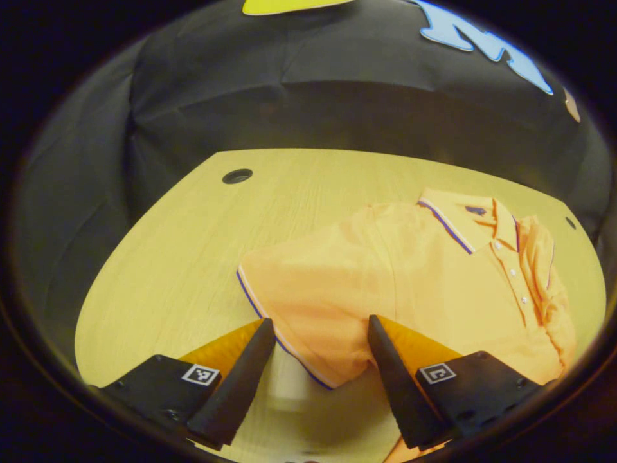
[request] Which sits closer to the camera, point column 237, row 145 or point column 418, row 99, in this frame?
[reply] point column 418, row 99
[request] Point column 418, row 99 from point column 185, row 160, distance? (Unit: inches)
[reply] approximately 24.9in
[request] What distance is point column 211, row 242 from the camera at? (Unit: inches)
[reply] approximately 9.5in
